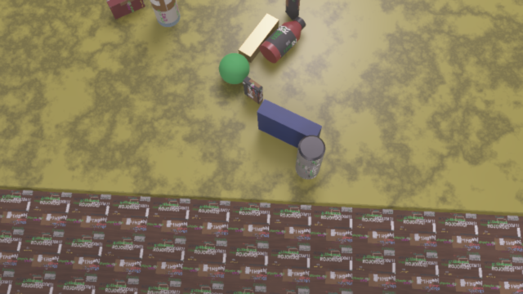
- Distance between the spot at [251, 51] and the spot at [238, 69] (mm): 78
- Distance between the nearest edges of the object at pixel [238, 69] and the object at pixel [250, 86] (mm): 13
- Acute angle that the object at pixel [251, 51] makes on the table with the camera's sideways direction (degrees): 56
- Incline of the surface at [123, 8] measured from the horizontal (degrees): 90
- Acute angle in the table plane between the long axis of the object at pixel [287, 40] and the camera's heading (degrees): 45
